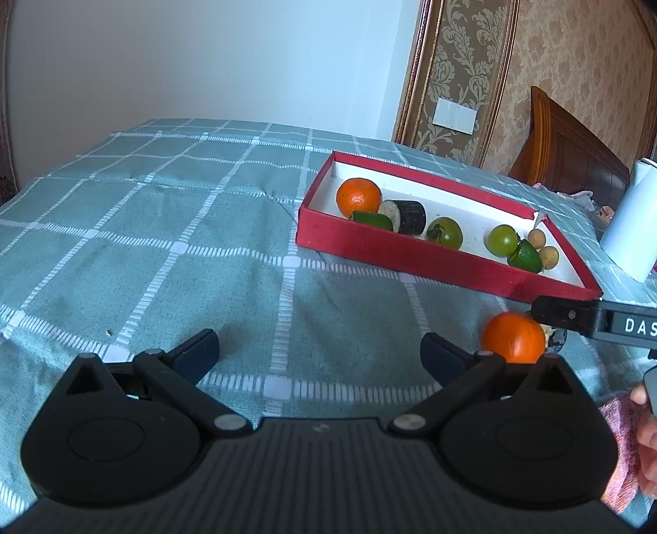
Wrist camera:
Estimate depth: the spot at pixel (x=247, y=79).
70.3 centimeters

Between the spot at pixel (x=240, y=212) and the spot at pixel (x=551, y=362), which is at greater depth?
The spot at pixel (x=240, y=212)

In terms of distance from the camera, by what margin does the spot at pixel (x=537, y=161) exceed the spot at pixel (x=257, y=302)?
73.3 centimeters

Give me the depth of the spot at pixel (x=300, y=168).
38.9 centimeters

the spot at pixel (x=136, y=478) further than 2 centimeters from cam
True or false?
True

